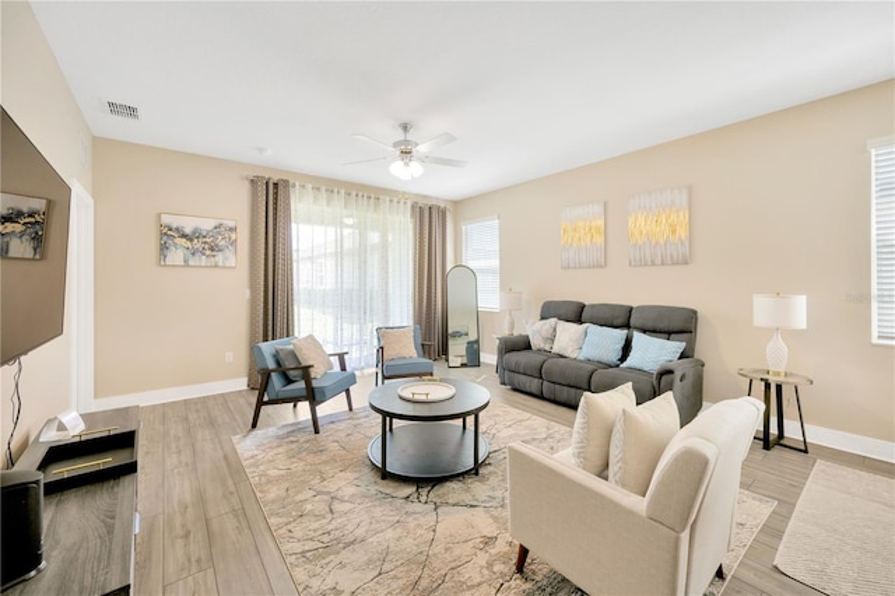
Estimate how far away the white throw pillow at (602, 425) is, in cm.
159.8
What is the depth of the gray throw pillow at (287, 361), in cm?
357.4
